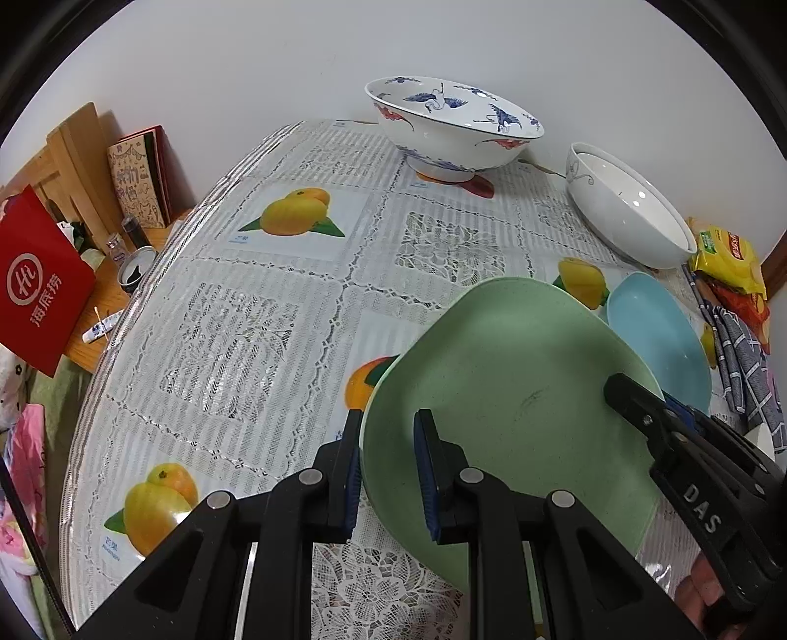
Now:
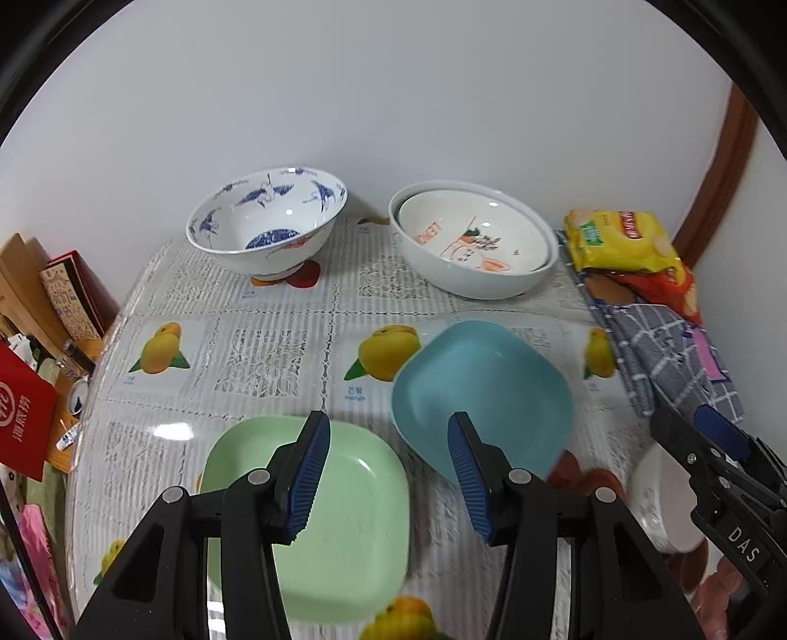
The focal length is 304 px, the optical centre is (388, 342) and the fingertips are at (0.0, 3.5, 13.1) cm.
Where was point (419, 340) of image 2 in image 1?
[604, 279]
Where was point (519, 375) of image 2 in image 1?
[682, 340]
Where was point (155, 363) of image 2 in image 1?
[286, 225]
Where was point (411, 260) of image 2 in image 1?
[593, 205]
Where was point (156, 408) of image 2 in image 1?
[291, 271]
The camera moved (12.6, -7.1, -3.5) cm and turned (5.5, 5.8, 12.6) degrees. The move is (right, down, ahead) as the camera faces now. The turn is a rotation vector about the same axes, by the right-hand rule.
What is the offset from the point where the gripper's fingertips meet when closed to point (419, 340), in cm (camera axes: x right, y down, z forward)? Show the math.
In image 1: (604, 279)
Lens distortion: too large to triangulate
Estimated depth: about 27.5 cm
Right of the camera = (x - centre x) * depth / focal length = (419 - 388) * 27.5 / 304 = 2.8 cm
Down from the camera = (y - centre y) * depth / focal length = (340 - 342) * 27.5 / 304 = -0.2 cm
From the fingertips = (right, down, depth) - fingertips = (2.8, -0.2, 27.5) - (0.0, 3.5, 13.1) = (2.8, -3.7, 14.4) cm
Would closing now pinch that exact spot? no
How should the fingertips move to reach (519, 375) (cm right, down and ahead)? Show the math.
In image 1: (682, 340)
Lens distortion: too large to triangulate
Estimated depth: about 25.5 cm
Right of the camera: about 11.8 cm
Down from the camera: about 3.0 cm
From the fingertips = (right, down, depth) - fingertips = (11.8, 3.0, 25.5) - (0.0, 3.5, 13.1) = (11.8, -0.5, 12.4) cm
Would closing now pinch that exact spot? no
